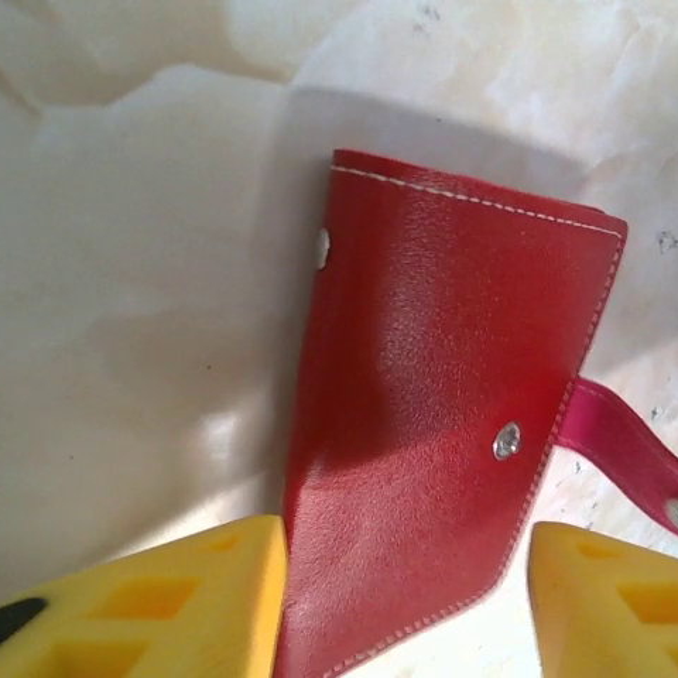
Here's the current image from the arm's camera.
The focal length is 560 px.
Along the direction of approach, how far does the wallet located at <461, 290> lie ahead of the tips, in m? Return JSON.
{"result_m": 0.025}
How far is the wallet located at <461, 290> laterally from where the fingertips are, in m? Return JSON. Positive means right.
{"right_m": 0.009}
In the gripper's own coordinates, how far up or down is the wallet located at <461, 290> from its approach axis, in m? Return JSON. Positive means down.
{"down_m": -0.037}
